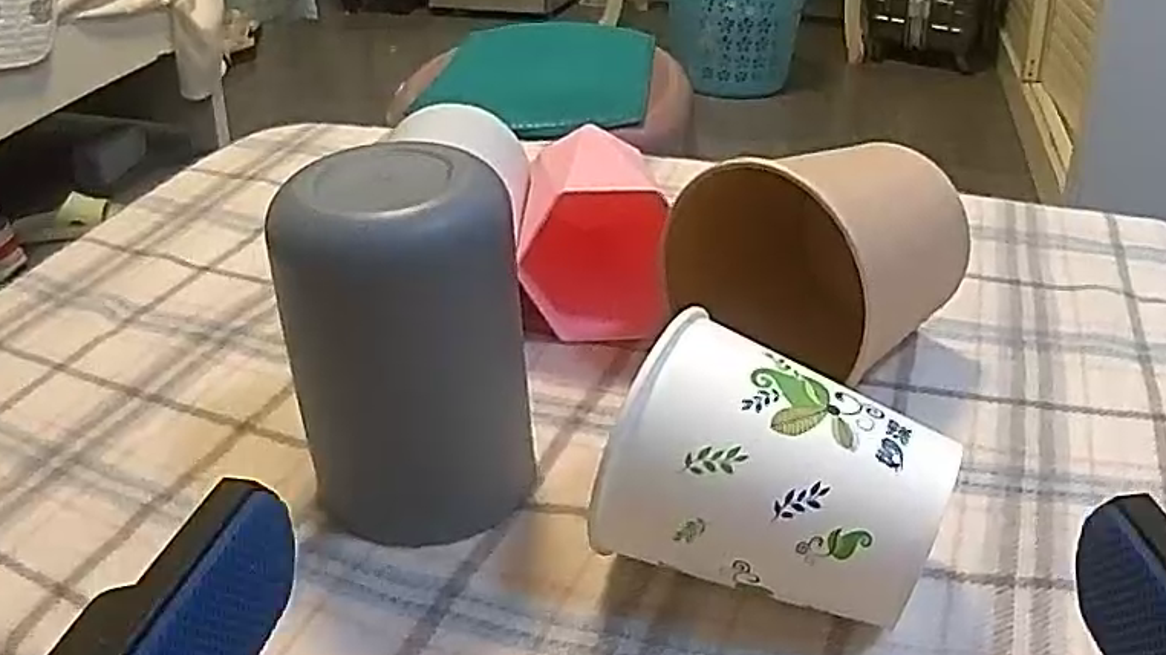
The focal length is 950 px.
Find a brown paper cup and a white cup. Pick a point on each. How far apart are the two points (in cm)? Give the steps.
Brown paper cup: pixel (830, 291), depth ~ 36.3 cm
White cup: pixel (753, 472), depth ~ 21.7 cm
Gap in the image plane ~ 5.1 cm
Depth gap = 36.3 - 21.7 = 14.6 cm
Distance = sqrt(gap in the image plane**2 + depth gap**2) = sqrt(5.1**2 + 14.6**2) = 15.5 cm
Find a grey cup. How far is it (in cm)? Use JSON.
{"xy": [387, 244], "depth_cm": 22.4}
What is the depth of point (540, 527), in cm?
26.8
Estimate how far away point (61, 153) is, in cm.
167.3
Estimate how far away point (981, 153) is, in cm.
199.3
